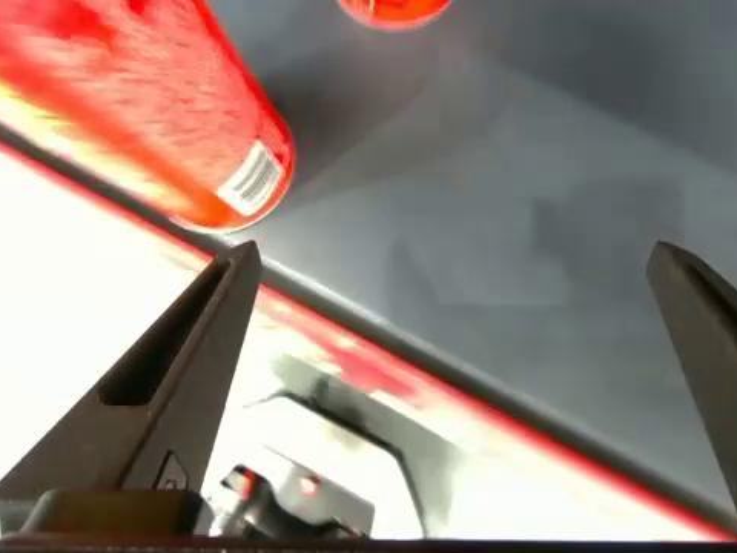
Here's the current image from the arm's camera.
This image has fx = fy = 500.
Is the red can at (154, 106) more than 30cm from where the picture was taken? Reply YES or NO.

NO

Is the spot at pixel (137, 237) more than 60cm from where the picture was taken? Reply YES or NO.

NO

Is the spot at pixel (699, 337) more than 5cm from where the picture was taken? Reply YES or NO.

YES

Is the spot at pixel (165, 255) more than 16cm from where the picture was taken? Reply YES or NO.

YES

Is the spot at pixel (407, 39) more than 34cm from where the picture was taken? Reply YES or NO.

NO

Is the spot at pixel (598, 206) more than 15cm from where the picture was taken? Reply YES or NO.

YES

